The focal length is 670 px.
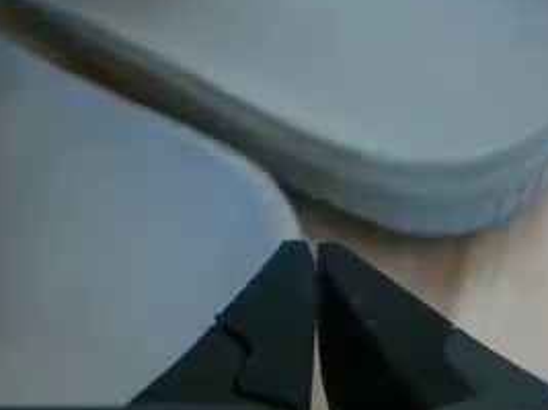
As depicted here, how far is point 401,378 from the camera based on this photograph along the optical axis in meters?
0.07

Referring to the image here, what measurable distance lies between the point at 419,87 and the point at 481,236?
0.04 metres

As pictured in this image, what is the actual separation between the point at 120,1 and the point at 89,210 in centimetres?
6.2

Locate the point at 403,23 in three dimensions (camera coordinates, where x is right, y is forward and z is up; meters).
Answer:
(0.034, 0.171, 0.047)

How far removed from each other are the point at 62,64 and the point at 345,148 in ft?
0.27

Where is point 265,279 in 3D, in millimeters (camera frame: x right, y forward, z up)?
(-1, 89, -10)

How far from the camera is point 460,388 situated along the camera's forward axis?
0.06 meters

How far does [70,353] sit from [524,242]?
10.7cm

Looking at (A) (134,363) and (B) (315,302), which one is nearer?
(B) (315,302)

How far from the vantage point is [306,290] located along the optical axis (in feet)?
0.28

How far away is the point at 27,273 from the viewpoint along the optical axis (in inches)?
5.66

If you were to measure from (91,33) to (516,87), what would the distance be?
107 millimetres

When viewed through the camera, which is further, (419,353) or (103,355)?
(103,355)

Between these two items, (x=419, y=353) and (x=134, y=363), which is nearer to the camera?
(x=419, y=353)

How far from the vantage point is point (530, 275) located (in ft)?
0.52

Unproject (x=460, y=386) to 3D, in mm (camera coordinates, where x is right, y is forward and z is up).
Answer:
(17, 63, -17)

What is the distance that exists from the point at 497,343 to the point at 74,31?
0.13 meters

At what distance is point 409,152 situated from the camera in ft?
0.49

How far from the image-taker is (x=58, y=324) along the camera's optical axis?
0.460 ft

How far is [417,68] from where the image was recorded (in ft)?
0.54

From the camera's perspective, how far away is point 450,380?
0.210ft
